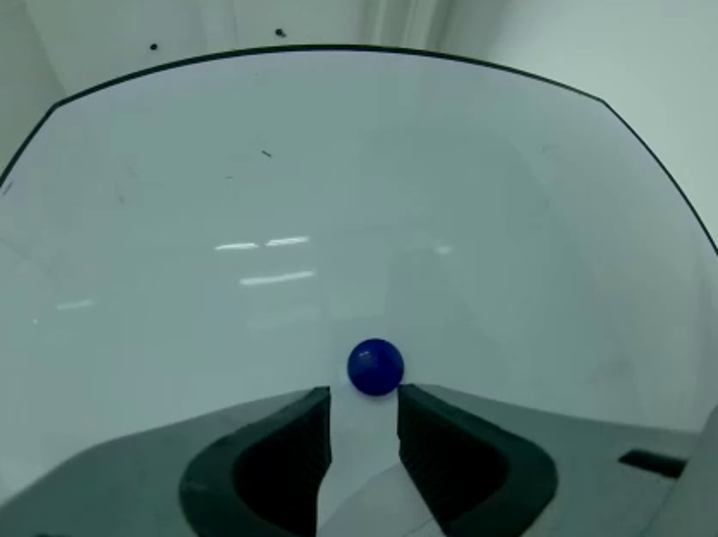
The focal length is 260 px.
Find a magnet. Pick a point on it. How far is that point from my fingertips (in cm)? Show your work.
Where the fingertips would meet: pixel (376, 381), depth ≈ 11.0 cm
Magnet: pixel (375, 366), depth ≈ 12.2 cm
Forward = object depth − fingertip depth = 12.2 − 11.0 = 1.2 cm
Right of the fingertips ≈ 0.0 cm
Down from the fingertips ≈ -0.2 cm
Straight-line distance = √(forward² + right² + down²) = √(1.2² + 0.0² + (-0.2)²) = 1.2 cm
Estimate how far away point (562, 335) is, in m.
0.15
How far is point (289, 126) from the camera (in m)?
0.22
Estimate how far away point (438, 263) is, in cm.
16.7
